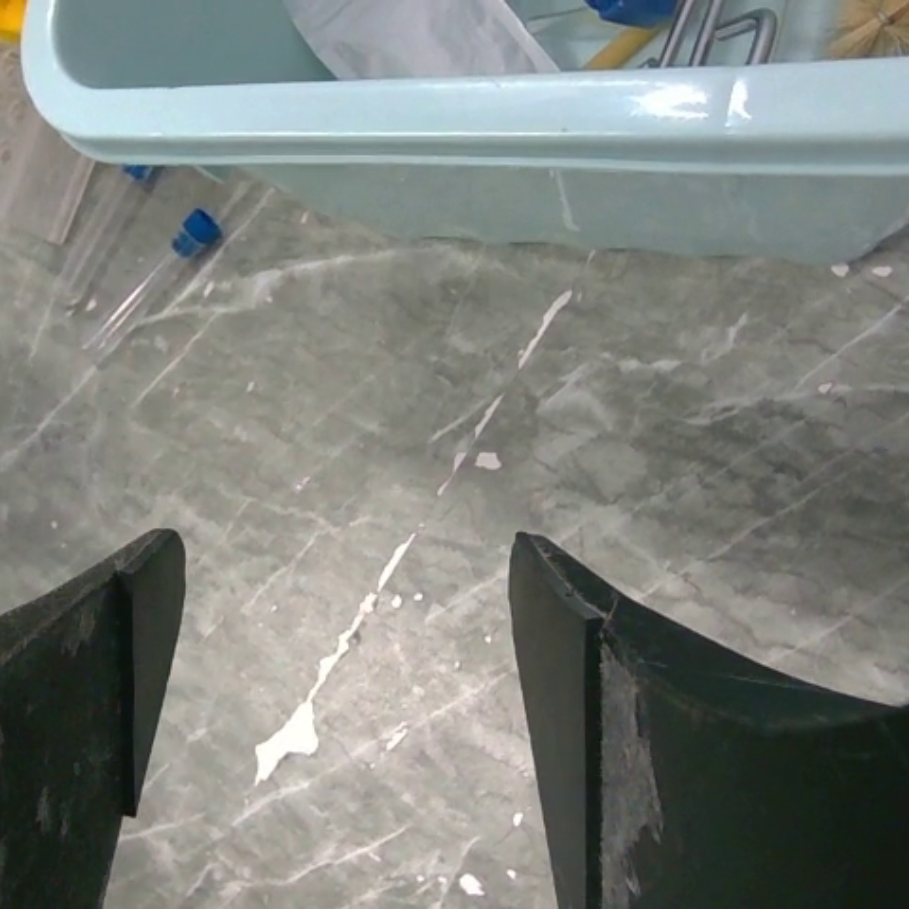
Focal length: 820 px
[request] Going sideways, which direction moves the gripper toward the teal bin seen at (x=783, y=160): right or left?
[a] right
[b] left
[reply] [a] right
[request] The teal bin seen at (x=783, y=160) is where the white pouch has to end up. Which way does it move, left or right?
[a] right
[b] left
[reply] [a] right
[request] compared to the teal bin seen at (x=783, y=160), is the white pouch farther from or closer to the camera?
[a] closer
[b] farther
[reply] [b] farther
